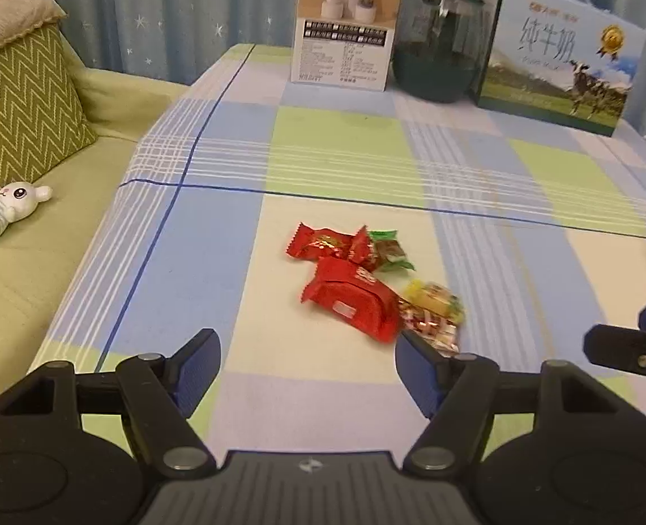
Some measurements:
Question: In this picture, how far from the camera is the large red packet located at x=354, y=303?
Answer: 27.0 cm

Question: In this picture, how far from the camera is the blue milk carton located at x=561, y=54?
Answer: 50.2 cm

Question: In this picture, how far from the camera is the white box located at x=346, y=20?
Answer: 49.2 cm

